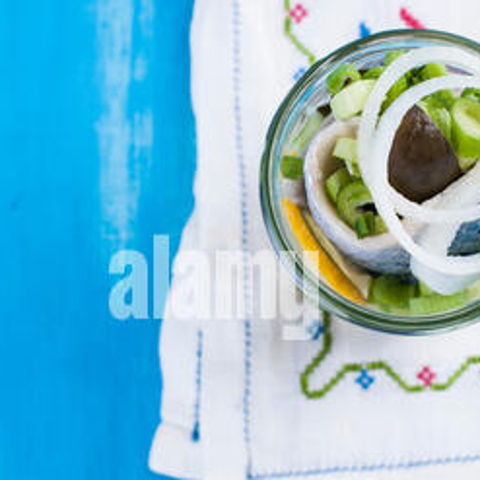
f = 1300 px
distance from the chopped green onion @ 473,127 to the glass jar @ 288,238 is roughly 0.064 m
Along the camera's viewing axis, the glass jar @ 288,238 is 0.385 m out.
